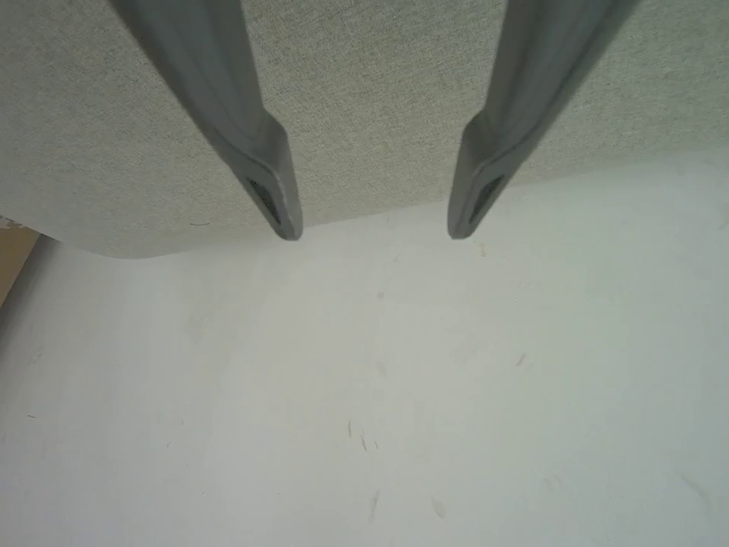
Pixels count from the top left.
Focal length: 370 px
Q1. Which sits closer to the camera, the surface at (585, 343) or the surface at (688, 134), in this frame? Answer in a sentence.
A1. The surface at (688, 134) is the nearer one.

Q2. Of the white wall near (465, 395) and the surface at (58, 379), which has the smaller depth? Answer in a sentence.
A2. The white wall near (465, 395) is closest.

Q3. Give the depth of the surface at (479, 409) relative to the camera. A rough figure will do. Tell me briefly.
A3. 36 centimeters or so.

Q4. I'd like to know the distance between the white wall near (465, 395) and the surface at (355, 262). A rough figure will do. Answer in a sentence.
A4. I'd say 21 centimeters.

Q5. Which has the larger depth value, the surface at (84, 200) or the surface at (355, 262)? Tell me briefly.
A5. The surface at (355, 262).

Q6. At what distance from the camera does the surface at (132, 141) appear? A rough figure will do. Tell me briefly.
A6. Around 26 centimeters.

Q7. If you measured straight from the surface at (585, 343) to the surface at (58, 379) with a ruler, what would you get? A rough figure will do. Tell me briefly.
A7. Best guess: 83 centimeters.

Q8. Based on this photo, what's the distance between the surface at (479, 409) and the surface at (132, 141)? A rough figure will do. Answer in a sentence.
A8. It's about 37 centimeters.

